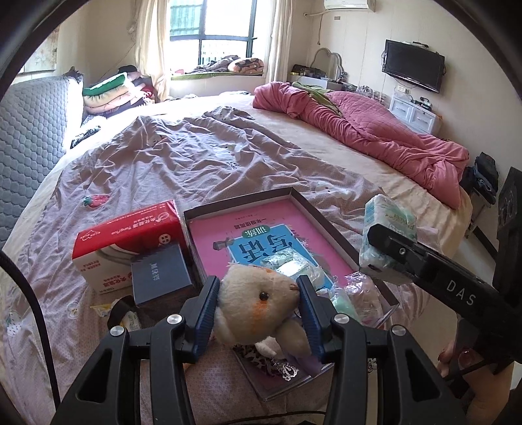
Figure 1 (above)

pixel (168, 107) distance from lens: 1.12 m
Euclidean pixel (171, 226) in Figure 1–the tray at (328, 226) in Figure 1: 0.25 m
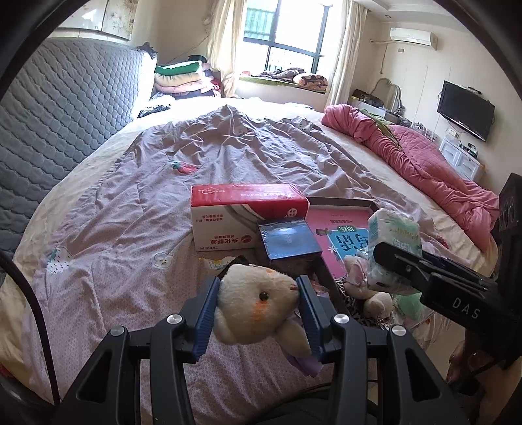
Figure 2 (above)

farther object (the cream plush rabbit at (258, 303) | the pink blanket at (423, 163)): the pink blanket
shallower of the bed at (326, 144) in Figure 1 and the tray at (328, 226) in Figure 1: the tray
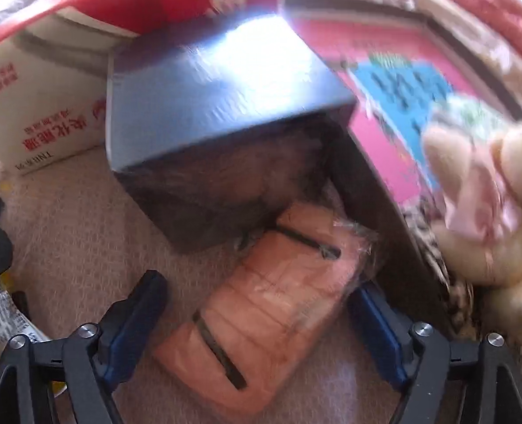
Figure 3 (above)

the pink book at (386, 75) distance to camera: 0.17 m
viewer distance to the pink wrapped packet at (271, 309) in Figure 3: 0.09 m
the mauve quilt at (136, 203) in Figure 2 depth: 0.35 m
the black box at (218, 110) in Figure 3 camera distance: 0.07 m
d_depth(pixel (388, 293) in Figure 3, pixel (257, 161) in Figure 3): 0.03 m
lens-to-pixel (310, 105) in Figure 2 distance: 2.65 m
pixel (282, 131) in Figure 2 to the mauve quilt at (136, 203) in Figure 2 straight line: 0.70 m
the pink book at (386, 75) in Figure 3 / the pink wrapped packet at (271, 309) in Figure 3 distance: 0.18 m
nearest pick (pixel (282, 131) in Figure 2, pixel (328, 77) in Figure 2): pixel (282, 131) in Figure 2
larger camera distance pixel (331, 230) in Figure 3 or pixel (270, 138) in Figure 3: pixel (331, 230) in Figure 3
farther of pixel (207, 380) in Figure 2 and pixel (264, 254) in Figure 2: pixel (264, 254) in Figure 2
